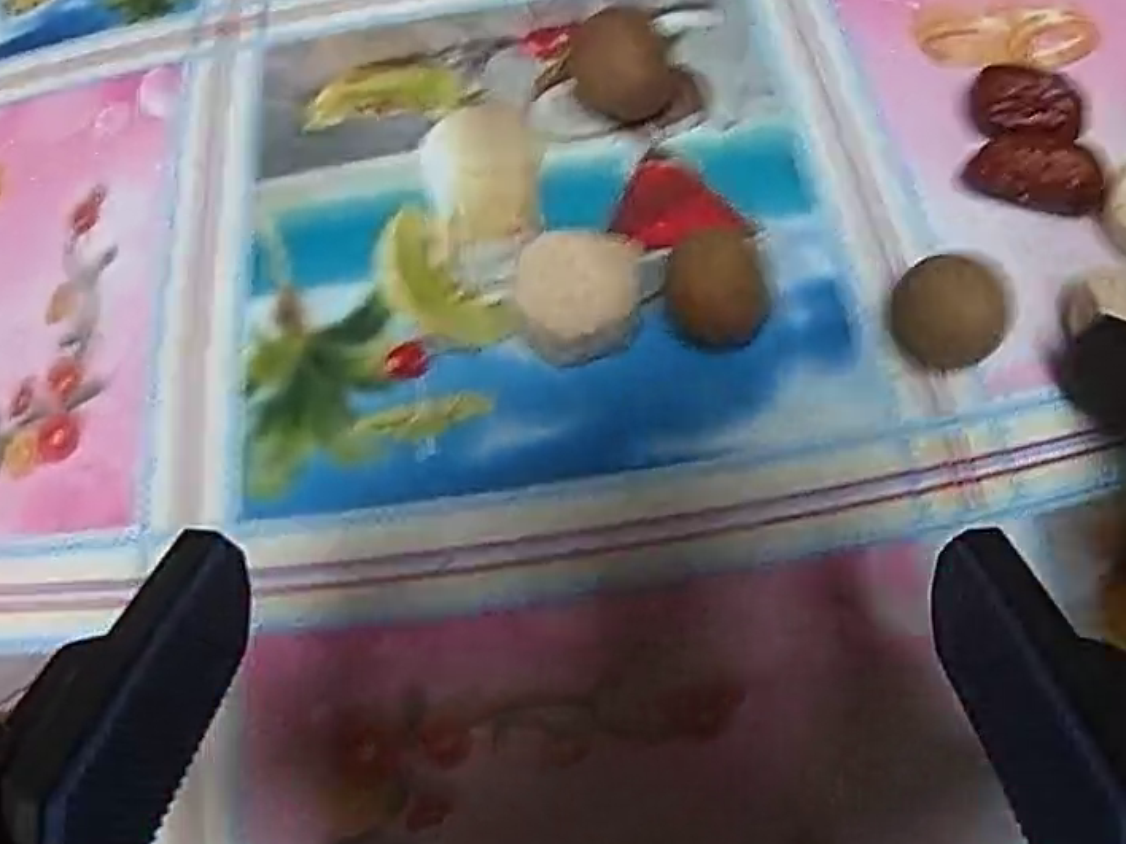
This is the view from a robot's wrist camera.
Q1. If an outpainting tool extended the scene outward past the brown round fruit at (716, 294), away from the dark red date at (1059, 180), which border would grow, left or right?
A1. Left

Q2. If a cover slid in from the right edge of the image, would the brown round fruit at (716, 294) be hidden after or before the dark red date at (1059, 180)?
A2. After

